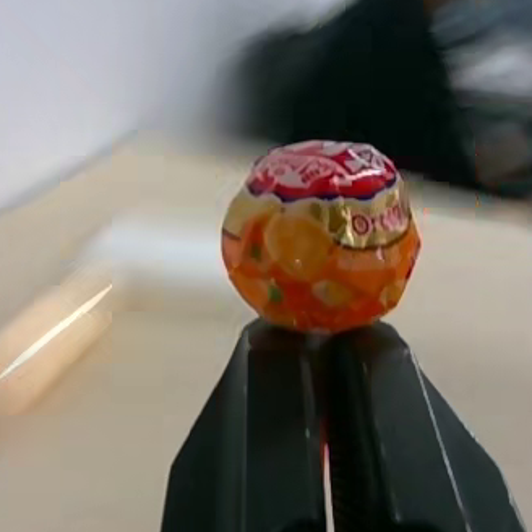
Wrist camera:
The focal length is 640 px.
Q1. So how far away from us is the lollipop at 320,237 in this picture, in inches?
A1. I'd estimate 3.1 in.

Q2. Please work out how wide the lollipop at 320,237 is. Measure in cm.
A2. 2.6 cm wide.

